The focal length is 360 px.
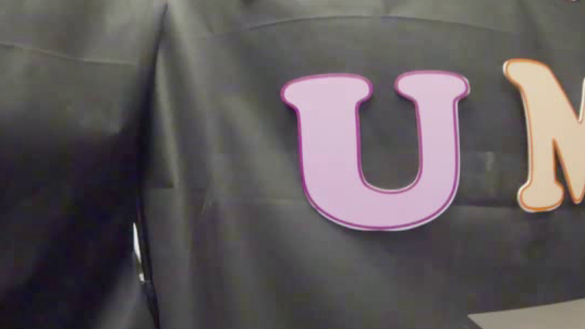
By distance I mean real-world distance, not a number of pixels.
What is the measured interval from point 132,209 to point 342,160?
0.358 m

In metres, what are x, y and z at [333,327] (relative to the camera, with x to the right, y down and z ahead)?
(0.078, 0.314, 0.549)

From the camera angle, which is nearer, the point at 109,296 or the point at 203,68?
the point at 109,296

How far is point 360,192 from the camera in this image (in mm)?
583

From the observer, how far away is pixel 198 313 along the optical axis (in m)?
0.502

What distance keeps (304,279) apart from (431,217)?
246mm

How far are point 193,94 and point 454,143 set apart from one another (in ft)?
1.475

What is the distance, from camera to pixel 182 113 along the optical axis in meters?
0.579

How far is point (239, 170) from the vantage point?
612 millimetres

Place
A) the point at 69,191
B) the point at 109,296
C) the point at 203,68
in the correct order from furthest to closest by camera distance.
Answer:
the point at 203,68, the point at 109,296, the point at 69,191

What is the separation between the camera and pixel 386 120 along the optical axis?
0.583m

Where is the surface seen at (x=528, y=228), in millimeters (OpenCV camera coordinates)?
(418, 101, 518)

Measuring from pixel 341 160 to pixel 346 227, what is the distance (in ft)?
0.415

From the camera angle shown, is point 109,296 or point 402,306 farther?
point 402,306

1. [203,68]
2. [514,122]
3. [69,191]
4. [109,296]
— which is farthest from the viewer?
[203,68]

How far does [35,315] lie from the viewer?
31.0cm

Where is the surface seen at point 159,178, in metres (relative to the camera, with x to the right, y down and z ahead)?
(-0.208, 0.020, 0.535)

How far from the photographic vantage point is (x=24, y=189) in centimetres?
31.7

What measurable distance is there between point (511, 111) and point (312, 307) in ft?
1.732

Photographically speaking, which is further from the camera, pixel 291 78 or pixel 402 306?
pixel 291 78

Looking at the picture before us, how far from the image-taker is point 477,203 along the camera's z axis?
54.0 cm

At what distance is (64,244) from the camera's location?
0.378 metres

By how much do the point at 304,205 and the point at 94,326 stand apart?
15.90 inches
